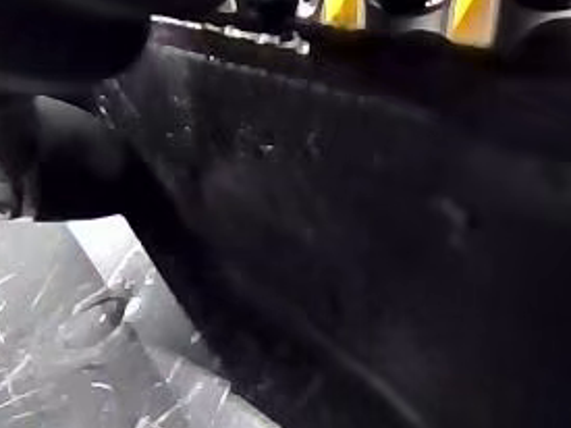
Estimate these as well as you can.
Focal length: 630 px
Input: Estimate the camera's range to the surface at (362, 283).
(A) 11.8 centimetres (B) 4.4 centimetres (C) 7.3 centimetres (D) 2.7 centimetres
Output: C
Input: Which is nearest the camera out of the surface at (227, 291) and the surface at (474, 387)?
(A) the surface at (474, 387) (B) the surface at (227, 291)
Output: A
Input: Looking at this photo, is the surface at (42, 44) or the surface at (542, 46) farther from where the picture was taken?
(A) the surface at (542, 46) (B) the surface at (42, 44)
Output: A
Input: Need depth of the surface at (381, 119) from the camera.
(A) 3.1 centimetres (B) 0.8 centimetres (C) 6.3 centimetres (D) 1.5 centimetres
Output: C
Input: Find out if the surface at (530, 256) is farther than 2.8 centimetres from the camera
(A) No (B) Yes
Output: B
Input: Distance, the surface at (227, 291) to the surface at (530, 256)?
(A) 8.6 centimetres (B) 4.5 centimetres
Output: B
